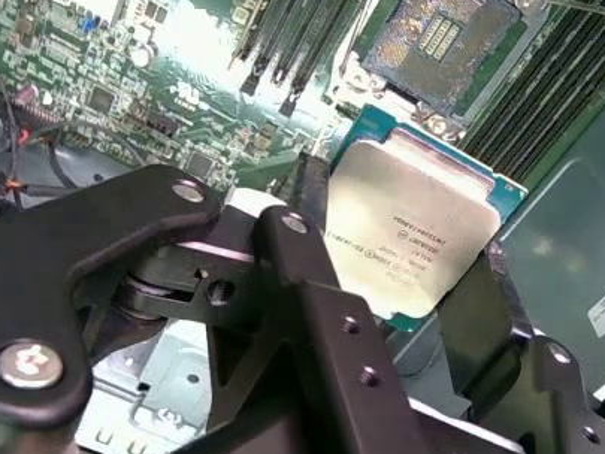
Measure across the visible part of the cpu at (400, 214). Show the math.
Physical span ~ 4.3 cm
Edge pixels: (335, 166), (470, 266)
Span in the image = sqrt((470 - 335)**2 + (266 - 166)**2) = 168 px
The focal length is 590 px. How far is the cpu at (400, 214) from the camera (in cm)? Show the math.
Depth = focal length * physical span / span in the image = 590 * 4.3 / 168 = 15.1 cm
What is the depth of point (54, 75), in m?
0.296
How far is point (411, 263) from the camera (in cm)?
15.0
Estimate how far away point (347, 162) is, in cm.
13.6
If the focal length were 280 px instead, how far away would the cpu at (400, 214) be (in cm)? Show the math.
Depth = focal length * physical span / span in the image = 280 * 4.3 / 168 = 7.2 cm
